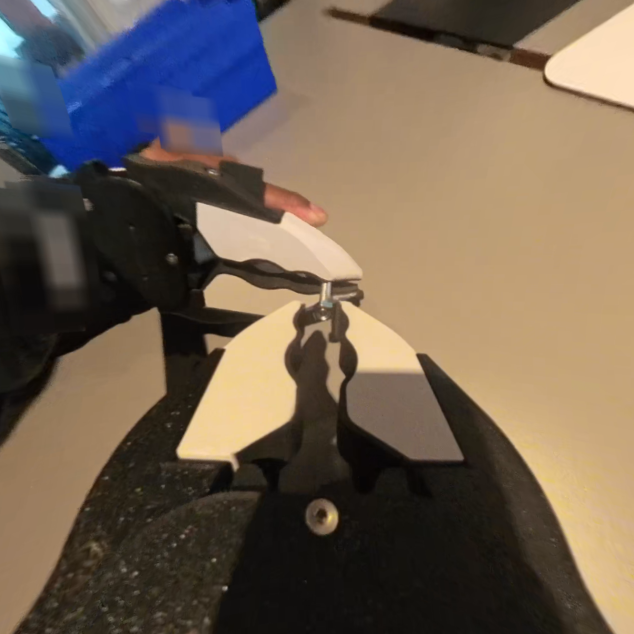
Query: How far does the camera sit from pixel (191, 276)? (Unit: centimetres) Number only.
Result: 16.1
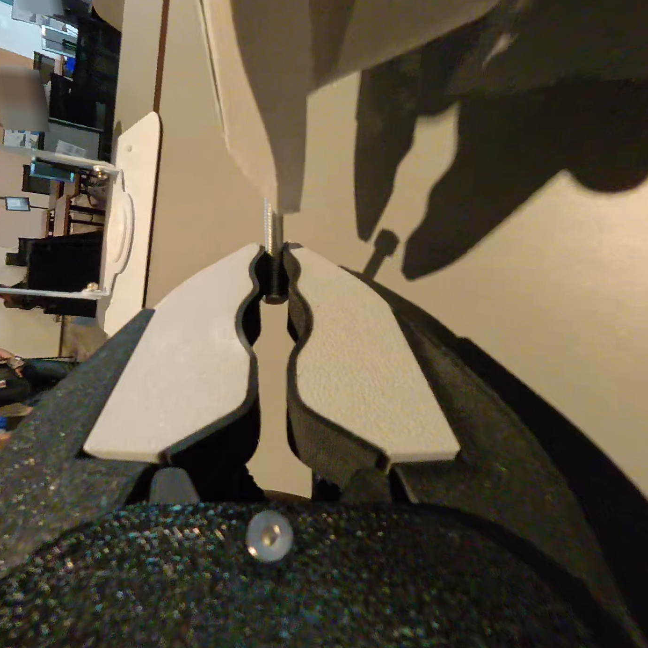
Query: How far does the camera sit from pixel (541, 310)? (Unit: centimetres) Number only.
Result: 10.5
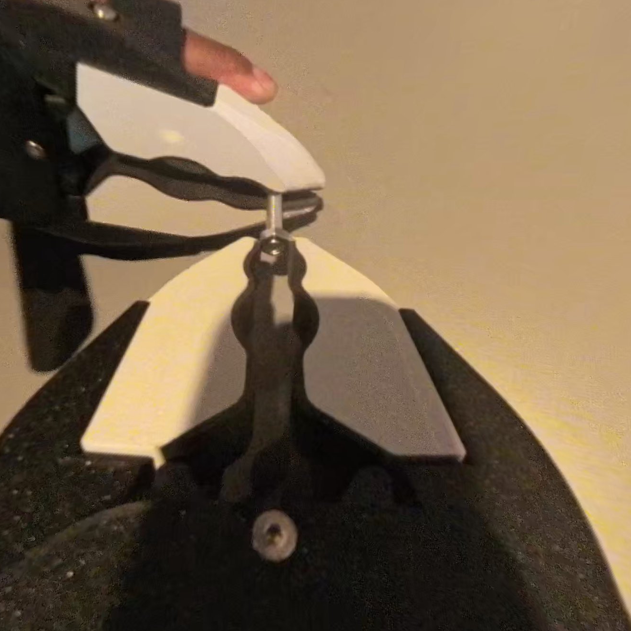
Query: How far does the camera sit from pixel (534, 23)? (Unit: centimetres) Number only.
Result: 18.6
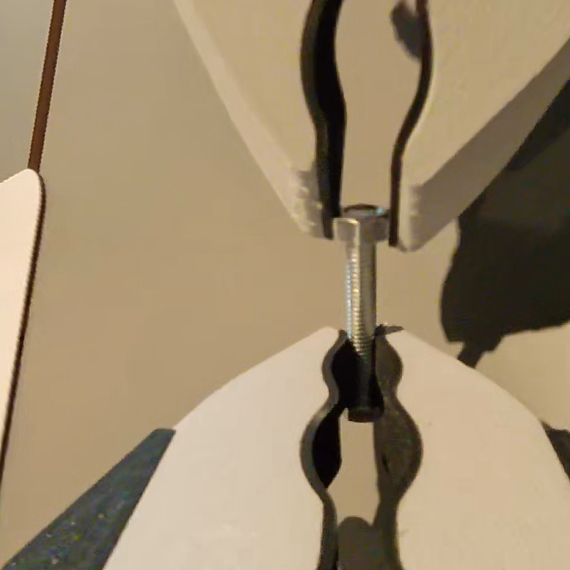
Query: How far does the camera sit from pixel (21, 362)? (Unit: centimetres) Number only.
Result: 32.8
